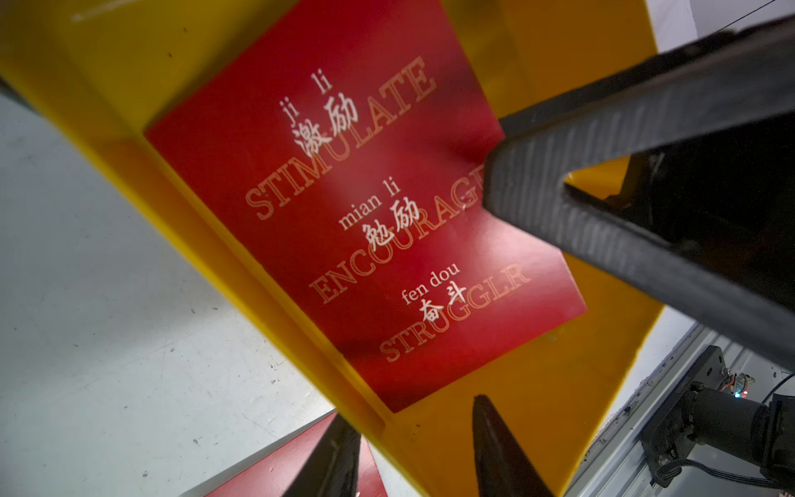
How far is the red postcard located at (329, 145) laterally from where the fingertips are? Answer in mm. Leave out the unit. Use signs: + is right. -27
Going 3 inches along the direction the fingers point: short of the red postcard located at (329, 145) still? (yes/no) No.
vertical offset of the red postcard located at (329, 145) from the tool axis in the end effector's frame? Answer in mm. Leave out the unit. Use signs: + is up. 75
